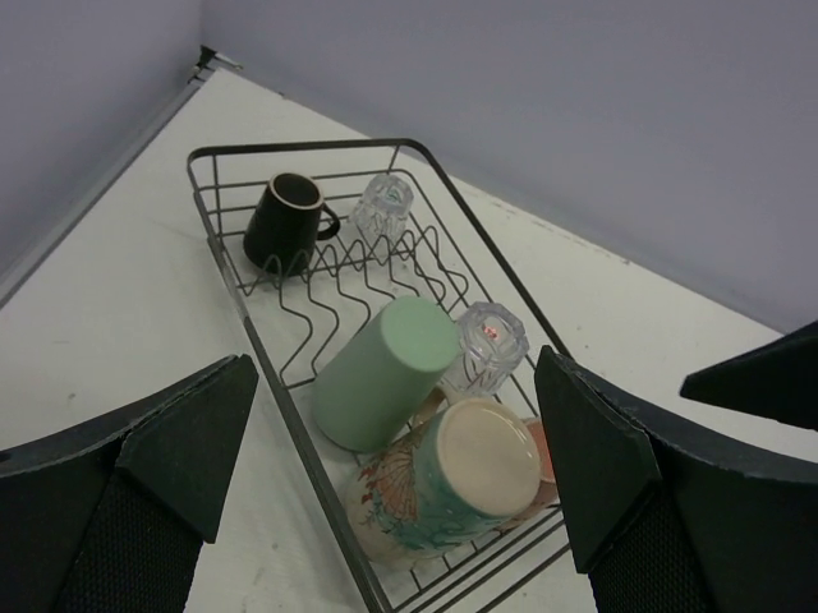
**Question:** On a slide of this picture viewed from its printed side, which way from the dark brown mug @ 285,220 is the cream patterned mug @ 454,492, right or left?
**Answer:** right

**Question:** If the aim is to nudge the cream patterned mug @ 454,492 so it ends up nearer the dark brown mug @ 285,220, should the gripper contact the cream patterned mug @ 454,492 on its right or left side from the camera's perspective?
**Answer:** right

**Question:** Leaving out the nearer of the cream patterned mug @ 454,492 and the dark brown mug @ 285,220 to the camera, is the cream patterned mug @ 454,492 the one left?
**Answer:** no

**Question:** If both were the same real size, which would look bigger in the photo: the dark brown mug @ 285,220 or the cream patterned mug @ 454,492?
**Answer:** the cream patterned mug

